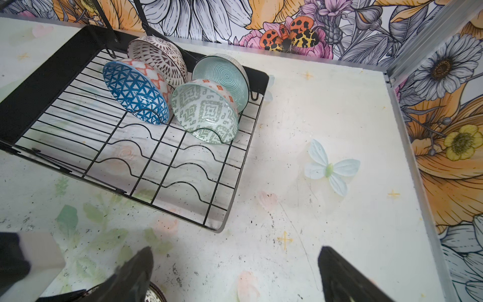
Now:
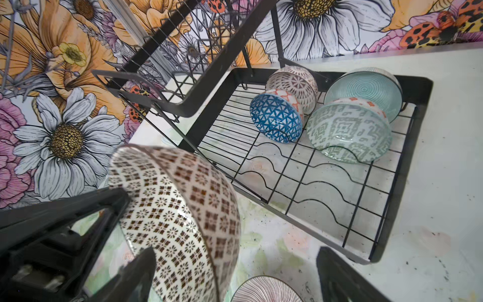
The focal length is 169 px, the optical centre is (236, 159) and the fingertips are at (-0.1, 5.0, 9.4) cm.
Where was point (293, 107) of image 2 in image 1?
[153, 84]
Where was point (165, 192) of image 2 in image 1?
out of view
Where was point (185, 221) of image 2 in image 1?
out of view
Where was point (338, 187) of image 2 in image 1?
[204, 167]
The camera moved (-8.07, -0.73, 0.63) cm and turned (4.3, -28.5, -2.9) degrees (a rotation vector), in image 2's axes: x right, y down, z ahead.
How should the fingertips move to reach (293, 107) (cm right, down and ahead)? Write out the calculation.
Match in image 1: (153, 84)
Lens distortion: small
Without the rotation = (153, 84) rotated by (-4.3, 28.5, 2.9) degrees = (247, 104)
Shift in x = 247 - 293 = -46 px
Pixels from centre = 247 - 236 = 11 px
Depth = (focal length × move right - pixels from centre × move ahead) / shift = (169 × (-8.07) - 11 × 0.63) / (-46) = (-1363.83 - 6.93) / (-46) = -1370.76 / (-46) = 29.8 cm
Right of the camera ≈ 10.1 cm
Down from the camera ≈ -8.6 cm
Offset = (right, down, depth) - fingertips = (10.1, -8.6, 29.8) - (-0.1, 5.0, 9.4) = (10.2, -13.6, 20.4) cm
Would the fingertips close on that exact spot? no
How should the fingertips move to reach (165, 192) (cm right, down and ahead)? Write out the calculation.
Match in image 1: out of view, so can't triangulate
Estimated depth ≈ 15.3 cm
Right of the camera ≈ -6.4 cm
Down from the camera ≈ 2.7 cm
Offset = (right, down, depth) - fingertips = (-6.4, 2.7, 15.3) - (-0.1, 5.0, 9.4) = (-6.3, -2.3, 5.9) cm
Would the fingertips close on that exact spot? no
